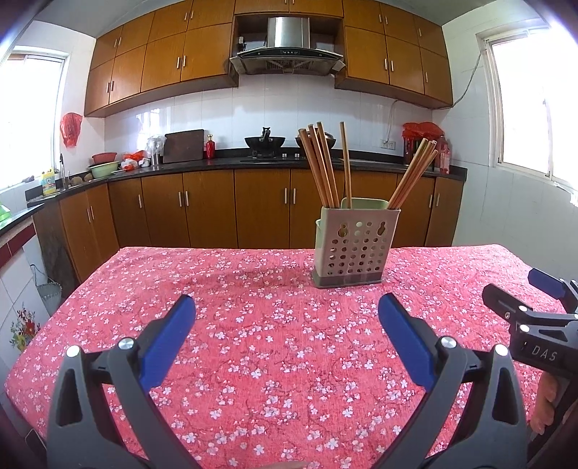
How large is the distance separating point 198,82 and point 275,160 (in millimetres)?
974

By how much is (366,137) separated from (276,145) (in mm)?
933

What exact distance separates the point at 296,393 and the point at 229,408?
2.82 inches

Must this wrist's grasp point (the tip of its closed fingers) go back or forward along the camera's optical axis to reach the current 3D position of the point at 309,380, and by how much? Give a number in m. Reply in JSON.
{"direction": "forward", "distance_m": 0.074}

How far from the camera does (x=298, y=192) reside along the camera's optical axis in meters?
1.50

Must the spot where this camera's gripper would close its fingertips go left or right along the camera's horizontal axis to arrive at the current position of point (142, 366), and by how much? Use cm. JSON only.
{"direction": "left", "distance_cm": 5.2}

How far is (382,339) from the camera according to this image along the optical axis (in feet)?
0.83

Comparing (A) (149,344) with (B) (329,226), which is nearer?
(A) (149,344)

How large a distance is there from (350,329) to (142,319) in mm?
305

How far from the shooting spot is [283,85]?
1696 millimetres

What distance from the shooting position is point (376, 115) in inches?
71.31

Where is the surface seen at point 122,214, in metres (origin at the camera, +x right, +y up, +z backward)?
(-1.394, 0.180, -1.489)

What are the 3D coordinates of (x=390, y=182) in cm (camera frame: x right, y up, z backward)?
(76.1, 39.1, -148.9)

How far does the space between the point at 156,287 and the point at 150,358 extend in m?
0.34

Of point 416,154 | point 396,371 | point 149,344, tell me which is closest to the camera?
point 149,344

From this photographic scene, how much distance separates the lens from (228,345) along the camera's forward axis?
24.7 centimetres

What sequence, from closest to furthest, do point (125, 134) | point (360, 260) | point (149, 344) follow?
point (149, 344) < point (360, 260) < point (125, 134)

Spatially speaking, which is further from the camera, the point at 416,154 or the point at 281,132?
the point at 281,132

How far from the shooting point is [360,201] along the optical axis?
0.38 m

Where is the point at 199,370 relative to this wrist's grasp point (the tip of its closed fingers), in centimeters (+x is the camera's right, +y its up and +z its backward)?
(-10.1, -12.0, -7.4)

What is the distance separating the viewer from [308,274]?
414mm

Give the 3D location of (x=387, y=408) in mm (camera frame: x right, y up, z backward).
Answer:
(102, -178, -159)

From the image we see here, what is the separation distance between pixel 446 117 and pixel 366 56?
1030 mm

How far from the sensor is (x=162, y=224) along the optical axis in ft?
5.05

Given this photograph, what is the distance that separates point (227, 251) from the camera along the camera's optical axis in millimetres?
492

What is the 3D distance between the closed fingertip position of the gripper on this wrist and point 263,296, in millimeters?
230
